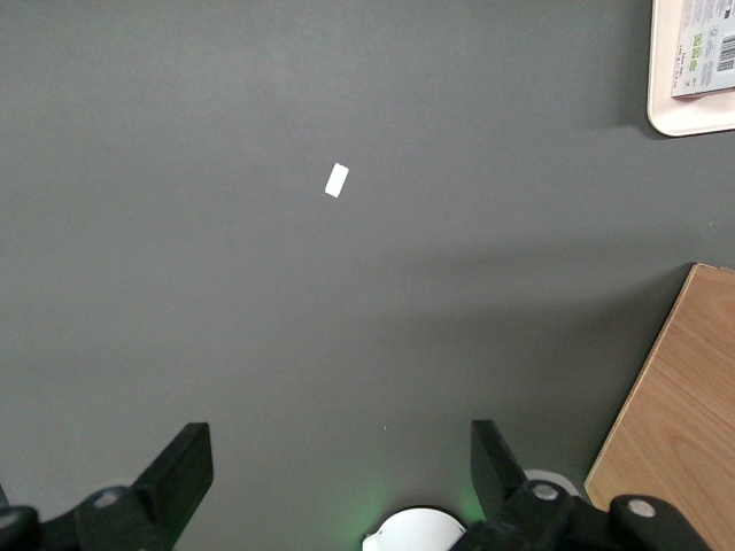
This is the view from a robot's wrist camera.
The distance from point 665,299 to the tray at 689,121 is 20.9 centimetres.
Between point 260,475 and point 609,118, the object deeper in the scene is point 260,475.
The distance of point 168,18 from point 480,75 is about 34.9 centimetres.
